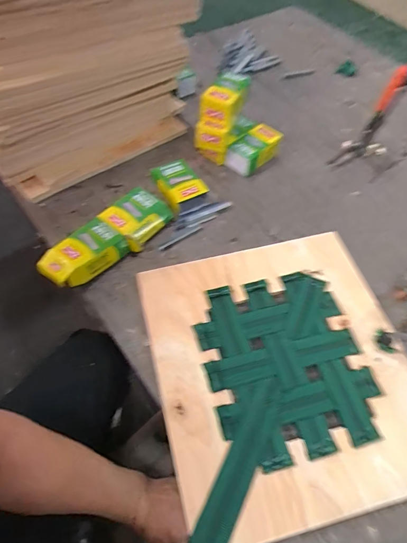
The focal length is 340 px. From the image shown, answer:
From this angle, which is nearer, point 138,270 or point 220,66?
point 138,270

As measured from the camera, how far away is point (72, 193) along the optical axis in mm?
723

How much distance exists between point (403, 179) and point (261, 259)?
44.1cm

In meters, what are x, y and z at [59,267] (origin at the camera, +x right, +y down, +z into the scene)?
(-0.242, -0.008, 0.580)

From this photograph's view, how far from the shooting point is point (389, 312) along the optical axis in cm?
62.8

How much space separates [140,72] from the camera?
2.193ft

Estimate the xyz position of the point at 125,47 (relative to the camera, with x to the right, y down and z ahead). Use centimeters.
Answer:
(-13.4, -38.2, 58.9)

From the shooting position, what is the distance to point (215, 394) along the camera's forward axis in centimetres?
51.4

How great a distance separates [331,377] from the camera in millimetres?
541

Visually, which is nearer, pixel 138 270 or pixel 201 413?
pixel 201 413

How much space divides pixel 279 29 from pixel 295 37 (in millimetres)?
57

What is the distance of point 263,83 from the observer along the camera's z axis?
0.971 m

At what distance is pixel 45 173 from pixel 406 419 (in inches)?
31.00

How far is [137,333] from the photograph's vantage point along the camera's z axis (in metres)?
0.573

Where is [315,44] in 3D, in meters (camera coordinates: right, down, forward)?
(0.354, -0.716, 1.089)

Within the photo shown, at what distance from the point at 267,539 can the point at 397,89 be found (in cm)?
83.7

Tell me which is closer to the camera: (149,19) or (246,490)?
(246,490)

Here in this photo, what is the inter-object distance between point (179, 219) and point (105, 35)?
0.345 meters

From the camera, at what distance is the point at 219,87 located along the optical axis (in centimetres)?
70.7

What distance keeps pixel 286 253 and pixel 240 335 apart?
19.4cm

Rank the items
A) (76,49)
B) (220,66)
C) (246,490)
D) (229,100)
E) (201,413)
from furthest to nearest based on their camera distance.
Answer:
(220,66)
(229,100)
(76,49)
(201,413)
(246,490)

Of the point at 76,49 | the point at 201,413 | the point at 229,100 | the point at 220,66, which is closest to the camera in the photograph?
the point at 201,413

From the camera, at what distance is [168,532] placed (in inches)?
17.51
